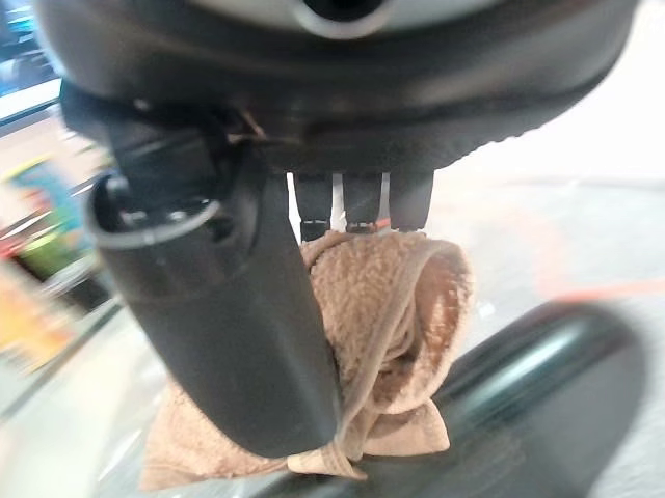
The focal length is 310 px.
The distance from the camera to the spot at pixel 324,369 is 0.075 m.
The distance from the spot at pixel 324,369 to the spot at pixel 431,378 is 0.042 m.
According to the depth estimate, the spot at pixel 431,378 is 0.098 m from the camera.
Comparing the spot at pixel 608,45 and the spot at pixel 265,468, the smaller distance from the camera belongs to the spot at pixel 608,45.
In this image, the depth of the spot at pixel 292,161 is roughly 0.061 m.
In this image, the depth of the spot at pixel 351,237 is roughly 0.106 m.
